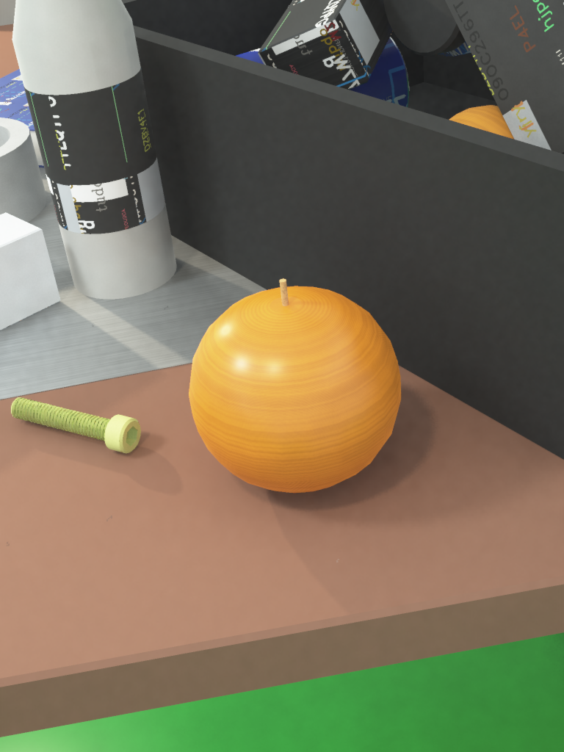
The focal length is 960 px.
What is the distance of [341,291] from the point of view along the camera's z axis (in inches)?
18.36

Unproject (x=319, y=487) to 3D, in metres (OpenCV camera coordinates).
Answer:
(0.014, 0.042, 0.365)

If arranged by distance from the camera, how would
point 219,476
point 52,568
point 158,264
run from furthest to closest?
point 158,264 → point 219,476 → point 52,568

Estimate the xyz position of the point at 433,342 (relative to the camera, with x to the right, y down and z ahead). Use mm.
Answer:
(67, -15, 424)

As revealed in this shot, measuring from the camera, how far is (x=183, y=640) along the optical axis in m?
0.330

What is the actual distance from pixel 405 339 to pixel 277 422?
120 mm

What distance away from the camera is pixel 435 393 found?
43.3 centimetres

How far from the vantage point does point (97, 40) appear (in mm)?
460

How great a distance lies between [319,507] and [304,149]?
0.552ft

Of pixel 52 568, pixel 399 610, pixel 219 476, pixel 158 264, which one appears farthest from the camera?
pixel 158 264

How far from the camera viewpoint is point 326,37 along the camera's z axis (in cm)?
50.1

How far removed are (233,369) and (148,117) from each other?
214 millimetres

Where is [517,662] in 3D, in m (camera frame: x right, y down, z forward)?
(0.292, 0.355, 1.198)

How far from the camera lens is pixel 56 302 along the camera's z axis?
0.536m

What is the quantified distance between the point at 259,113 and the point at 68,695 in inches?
10.84

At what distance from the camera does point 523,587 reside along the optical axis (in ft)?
1.100

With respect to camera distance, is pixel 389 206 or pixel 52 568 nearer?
pixel 52 568

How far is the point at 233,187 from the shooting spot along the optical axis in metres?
0.509

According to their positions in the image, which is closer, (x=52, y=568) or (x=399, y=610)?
(x=399, y=610)

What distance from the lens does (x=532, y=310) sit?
36.5 centimetres

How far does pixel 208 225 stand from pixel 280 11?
208 mm

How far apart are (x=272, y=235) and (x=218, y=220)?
0.174 feet
